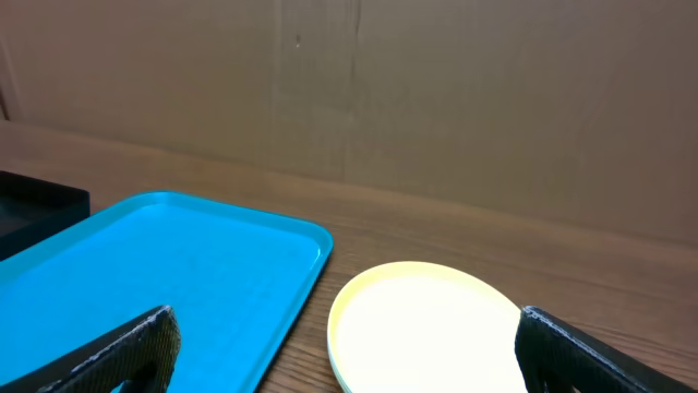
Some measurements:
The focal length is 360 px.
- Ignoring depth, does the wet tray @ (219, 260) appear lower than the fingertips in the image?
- No.
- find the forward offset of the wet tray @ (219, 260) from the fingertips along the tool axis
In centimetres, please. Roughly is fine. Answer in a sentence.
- Moving straight along its axis, the tool tip reaches the level of the wet tray @ (219, 260) after 27 centimetres.
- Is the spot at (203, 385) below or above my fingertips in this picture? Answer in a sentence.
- In the picture, the spot at (203, 385) is below the fingertips.
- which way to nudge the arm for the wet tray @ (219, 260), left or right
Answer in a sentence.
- To line up with the wet tray @ (219, 260), the gripper must shift left.
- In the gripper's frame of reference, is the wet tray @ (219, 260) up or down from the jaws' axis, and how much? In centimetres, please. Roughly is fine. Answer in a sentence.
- The up/down move of the end effector in its own frame that lines it up with the wet tray @ (219, 260) is 17 centimetres down.
